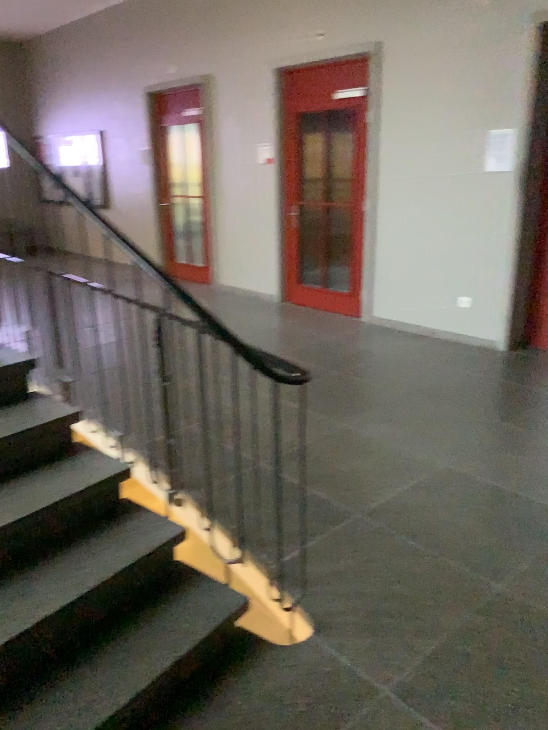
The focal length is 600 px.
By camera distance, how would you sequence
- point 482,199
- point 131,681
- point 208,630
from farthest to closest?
point 482,199 > point 208,630 > point 131,681

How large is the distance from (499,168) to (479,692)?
405cm

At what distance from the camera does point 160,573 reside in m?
2.11

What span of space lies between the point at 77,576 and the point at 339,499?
1.33 m

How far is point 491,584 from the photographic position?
2256 millimetres

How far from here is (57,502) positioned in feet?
6.59

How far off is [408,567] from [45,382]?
2741 mm

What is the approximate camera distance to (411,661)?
1909 millimetres

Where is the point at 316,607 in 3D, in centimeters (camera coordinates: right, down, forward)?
(16, 90, 216)

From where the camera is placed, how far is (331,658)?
76.0 inches

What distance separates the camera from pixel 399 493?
2889mm

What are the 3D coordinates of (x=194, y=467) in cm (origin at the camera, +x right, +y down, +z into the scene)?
(-40, 57, 310)

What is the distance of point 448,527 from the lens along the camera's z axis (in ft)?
8.55

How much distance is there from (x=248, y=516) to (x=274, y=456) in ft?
1.06

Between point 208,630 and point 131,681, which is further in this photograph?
point 208,630

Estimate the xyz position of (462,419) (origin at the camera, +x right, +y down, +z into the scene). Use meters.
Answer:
(1.16, 0.38, 3.69)

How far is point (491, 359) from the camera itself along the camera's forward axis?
15.5 ft

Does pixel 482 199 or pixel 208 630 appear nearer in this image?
pixel 208 630

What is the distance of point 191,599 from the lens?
201 cm

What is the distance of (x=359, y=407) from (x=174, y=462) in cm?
135

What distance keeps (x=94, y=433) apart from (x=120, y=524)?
5.17ft

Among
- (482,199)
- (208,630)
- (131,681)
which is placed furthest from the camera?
(482,199)
